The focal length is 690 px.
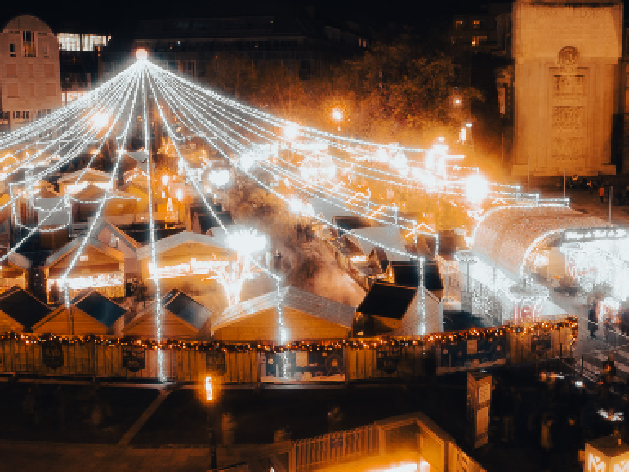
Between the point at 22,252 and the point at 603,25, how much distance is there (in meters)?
36.3

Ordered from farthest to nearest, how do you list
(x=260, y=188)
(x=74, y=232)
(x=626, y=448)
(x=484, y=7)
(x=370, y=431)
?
(x=484, y=7) → (x=260, y=188) → (x=74, y=232) → (x=370, y=431) → (x=626, y=448)

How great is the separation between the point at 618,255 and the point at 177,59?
6708cm

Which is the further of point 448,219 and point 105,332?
point 448,219

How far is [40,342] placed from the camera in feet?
58.9

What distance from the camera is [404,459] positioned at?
1359 cm

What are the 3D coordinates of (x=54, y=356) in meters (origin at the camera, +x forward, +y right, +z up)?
(18.01, -6.19, -2.86)

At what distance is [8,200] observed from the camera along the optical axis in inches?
1224

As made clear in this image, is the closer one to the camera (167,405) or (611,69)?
(167,405)

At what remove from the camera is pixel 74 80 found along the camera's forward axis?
267 ft

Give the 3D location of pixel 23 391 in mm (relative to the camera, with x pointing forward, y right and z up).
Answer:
(17764, -6777, -3606)

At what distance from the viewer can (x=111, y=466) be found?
14.2 metres

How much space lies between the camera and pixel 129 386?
17.7 m

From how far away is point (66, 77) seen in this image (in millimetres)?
81618

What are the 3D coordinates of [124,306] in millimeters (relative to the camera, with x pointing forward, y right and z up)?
(21922, -5573, -2034)

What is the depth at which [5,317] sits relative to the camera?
18883 millimetres

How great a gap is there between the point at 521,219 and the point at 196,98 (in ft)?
140

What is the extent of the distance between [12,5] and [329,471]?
70546mm

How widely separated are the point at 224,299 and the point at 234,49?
199 ft

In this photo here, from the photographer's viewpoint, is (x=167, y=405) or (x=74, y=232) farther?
(x=74, y=232)

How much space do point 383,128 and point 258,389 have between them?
3153 centimetres

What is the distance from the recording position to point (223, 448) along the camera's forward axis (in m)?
14.4

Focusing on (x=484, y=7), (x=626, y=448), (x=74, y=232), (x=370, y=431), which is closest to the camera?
(x=626, y=448)
